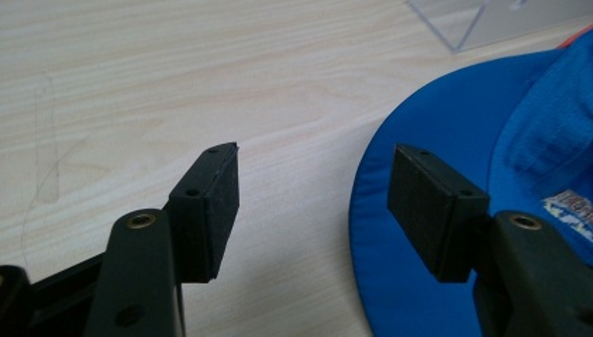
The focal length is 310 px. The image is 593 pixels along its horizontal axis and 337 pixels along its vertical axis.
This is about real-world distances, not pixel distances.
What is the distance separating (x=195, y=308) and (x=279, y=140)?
0.288ft

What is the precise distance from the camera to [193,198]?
0.071 metres

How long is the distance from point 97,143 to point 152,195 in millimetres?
46

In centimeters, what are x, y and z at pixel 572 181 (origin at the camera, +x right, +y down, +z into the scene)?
(13.6, 0.6, 15.0)

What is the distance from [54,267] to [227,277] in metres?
0.073

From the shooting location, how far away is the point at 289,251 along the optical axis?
13.3 centimetres

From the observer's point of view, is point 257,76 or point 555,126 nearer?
point 555,126

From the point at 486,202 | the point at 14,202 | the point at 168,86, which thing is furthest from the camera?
the point at 168,86

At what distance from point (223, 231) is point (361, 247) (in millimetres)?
56

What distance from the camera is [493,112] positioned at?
138 mm

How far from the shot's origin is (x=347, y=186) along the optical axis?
15.0 cm

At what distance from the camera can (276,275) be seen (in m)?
0.128

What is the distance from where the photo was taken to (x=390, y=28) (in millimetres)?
215

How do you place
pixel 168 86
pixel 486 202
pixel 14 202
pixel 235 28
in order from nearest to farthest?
pixel 486 202, pixel 14 202, pixel 168 86, pixel 235 28

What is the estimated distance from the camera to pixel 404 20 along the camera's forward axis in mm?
221

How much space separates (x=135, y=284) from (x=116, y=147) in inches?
4.94

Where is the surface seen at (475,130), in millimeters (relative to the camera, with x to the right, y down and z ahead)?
(77, -16, 131)

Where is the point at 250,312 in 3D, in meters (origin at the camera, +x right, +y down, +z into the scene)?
(-0.018, 0.057, 0.120)

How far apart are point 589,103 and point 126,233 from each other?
18.2 centimetres

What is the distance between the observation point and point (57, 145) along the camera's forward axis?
15.5cm

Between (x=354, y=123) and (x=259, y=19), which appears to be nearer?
(x=354, y=123)

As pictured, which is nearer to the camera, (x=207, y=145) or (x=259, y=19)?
(x=207, y=145)

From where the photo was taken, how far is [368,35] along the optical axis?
0.688 ft
